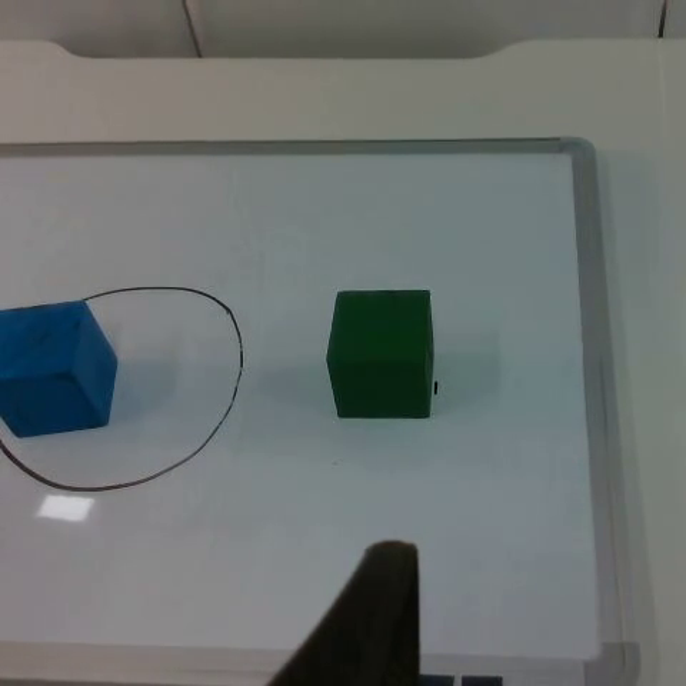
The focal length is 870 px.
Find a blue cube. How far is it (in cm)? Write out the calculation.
Position in the image: (56, 366)
Opposite edges: (48, 304), (64, 432)
Apparent span = √((64 − 48)² + (432 − 304)²) = 129 px
Actual span ≈ 6.7 cm
Depth = focal length × actual span ÷ apparent span = 870 × 6.7 ÷ 129 = 45.2 cm
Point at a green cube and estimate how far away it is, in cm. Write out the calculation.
Position in the image: (382, 353)
Opposite edges: (380, 290), (380, 418)
Apparent span = 418 − 290 = 128 px
Actual span ≈ 6.7 cm
Depth = focal length × actual span ÷ apparent span = 870 × 6.7 ÷ 128 = 45.5 cm
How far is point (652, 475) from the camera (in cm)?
43.4
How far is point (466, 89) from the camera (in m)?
0.663
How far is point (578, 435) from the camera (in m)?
0.448
